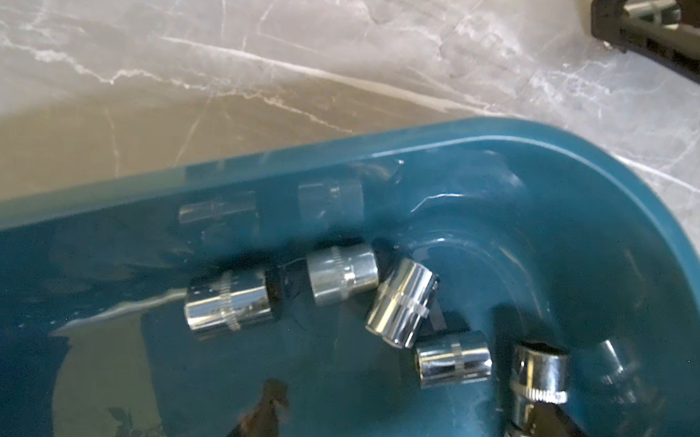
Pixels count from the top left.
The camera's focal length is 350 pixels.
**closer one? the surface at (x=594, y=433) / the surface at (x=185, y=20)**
the surface at (x=594, y=433)

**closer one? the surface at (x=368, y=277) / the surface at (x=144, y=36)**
the surface at (x=368, y=277)

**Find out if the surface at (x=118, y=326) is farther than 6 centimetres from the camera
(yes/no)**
yes

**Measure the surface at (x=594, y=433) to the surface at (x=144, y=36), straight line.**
approximately 22.0 centimetres

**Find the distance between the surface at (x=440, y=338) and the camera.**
approximately 11.9 centimetres

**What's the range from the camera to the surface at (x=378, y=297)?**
approximately 12.1 centimetres

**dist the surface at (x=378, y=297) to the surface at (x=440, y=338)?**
approximately 2.6 centimetres

